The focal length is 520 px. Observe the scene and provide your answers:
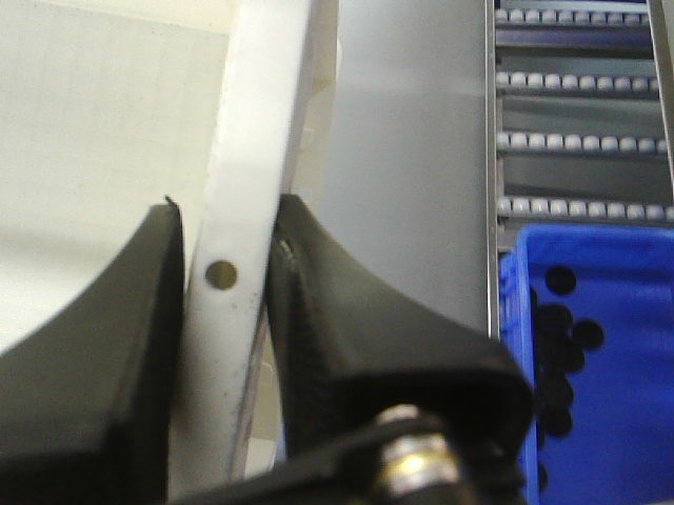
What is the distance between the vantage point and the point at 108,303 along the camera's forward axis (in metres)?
0.074

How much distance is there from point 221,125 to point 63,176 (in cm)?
24.7

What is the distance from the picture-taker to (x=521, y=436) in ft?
0.216

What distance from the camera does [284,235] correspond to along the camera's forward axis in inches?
3.85

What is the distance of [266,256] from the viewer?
0.335 feet

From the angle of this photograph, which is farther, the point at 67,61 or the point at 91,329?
the point at 67,61

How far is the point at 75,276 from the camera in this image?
315 mm

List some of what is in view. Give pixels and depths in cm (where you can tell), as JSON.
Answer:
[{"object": "roller-track shelf", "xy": [580, 106]}, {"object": "bin", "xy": [246, 126], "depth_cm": 10.5}]

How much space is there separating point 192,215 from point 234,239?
0.767ft

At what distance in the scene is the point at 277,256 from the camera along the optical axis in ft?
0.320

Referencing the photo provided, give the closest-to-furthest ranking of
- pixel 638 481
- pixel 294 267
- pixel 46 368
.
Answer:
1. pixel 46 368
2. pixel 294 267
3. pixel 638 481

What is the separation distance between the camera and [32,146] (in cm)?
31.5

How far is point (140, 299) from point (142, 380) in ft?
0.058

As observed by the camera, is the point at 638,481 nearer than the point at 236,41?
No

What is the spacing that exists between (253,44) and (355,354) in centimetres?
7.3

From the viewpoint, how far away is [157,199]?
31.9cm

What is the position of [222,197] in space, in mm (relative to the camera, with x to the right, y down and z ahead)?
(-22, -7, 101)

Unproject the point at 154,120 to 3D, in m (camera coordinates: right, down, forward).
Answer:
(-0.111, -0.070, 0.316)
